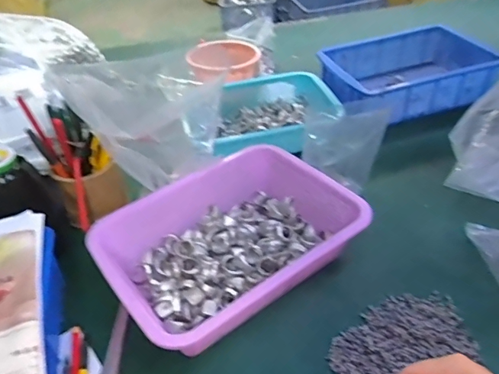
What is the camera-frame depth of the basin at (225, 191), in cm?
55.2
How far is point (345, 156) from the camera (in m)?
0.599
